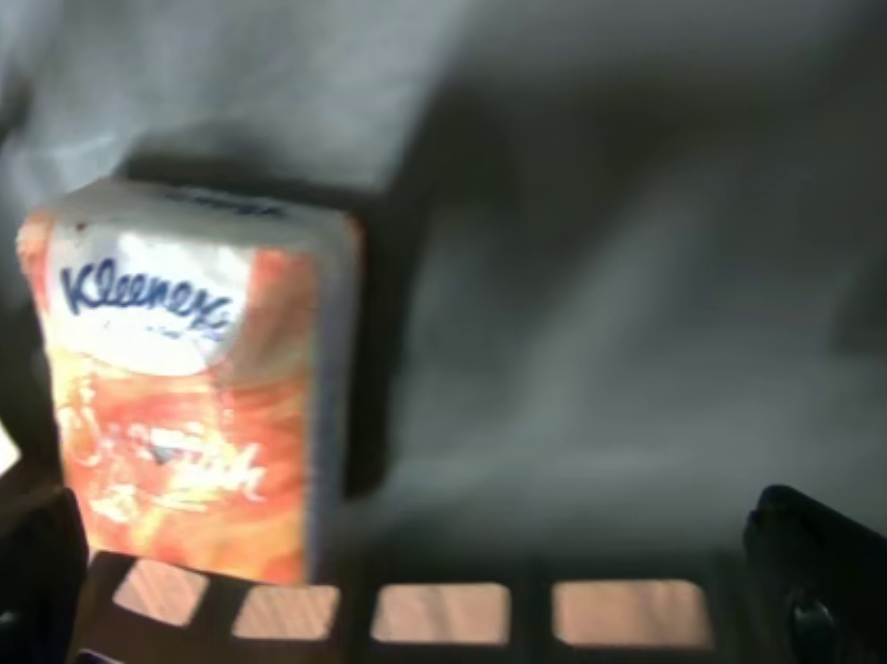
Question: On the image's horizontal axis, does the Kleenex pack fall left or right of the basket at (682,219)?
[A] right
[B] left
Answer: B

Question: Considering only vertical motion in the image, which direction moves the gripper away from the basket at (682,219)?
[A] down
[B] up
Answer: A

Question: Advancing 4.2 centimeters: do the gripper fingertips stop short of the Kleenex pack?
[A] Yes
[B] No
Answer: B

